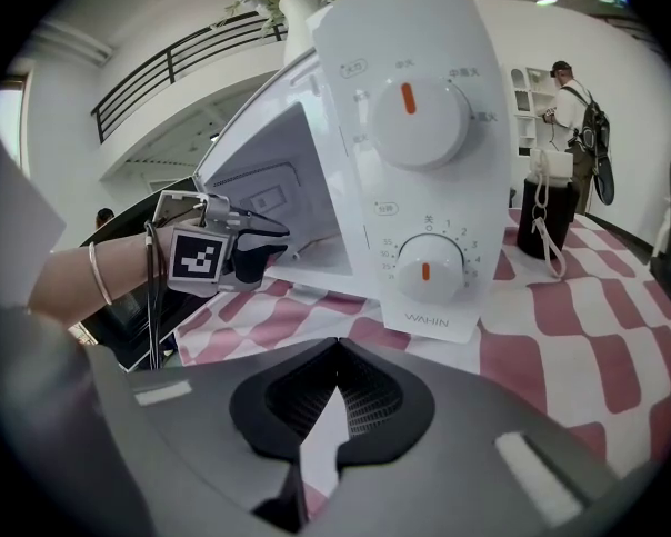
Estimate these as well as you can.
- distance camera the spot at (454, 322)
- Its depth is about 10.7 cm.
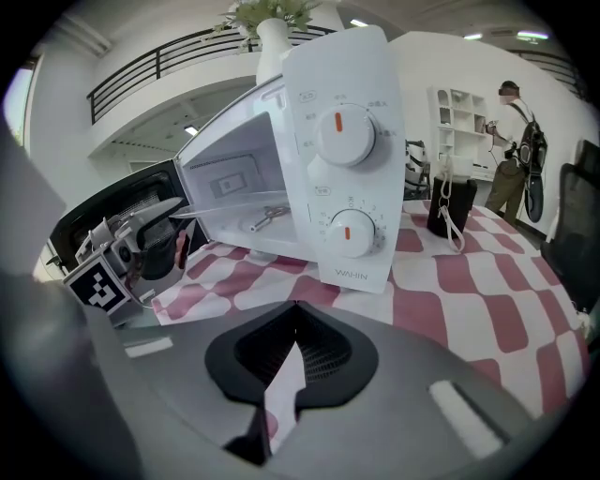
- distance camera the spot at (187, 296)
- Its depth is about 20.4 cm.
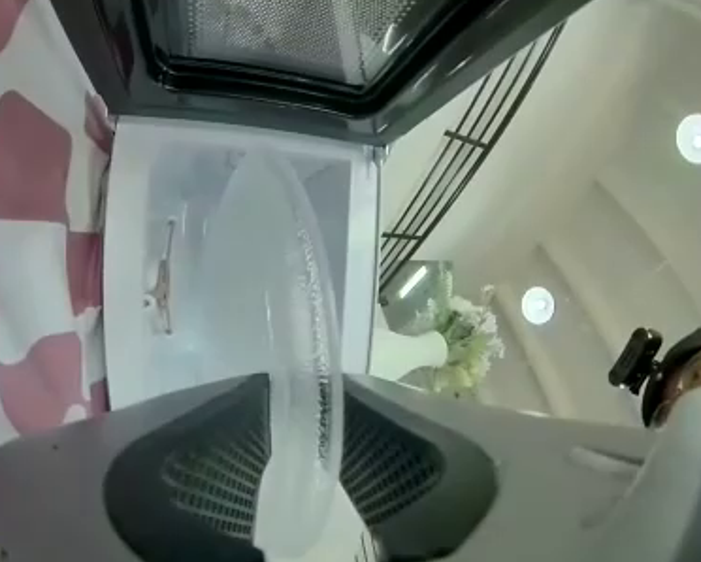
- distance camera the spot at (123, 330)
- Its depth is about 17.8 cm.
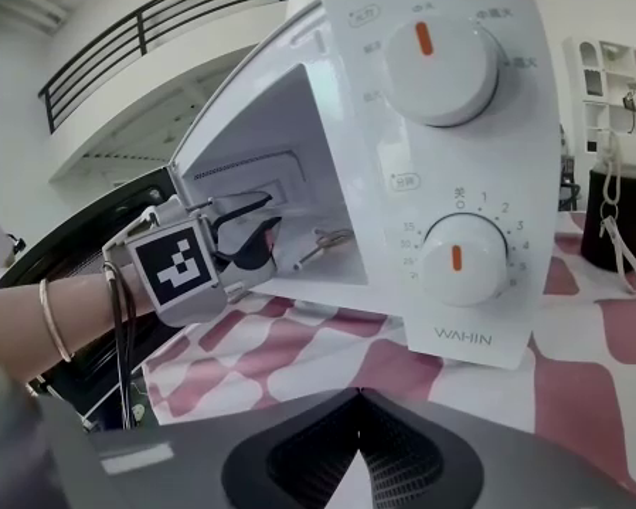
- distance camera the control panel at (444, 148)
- Its depth is about 7.0 cm.
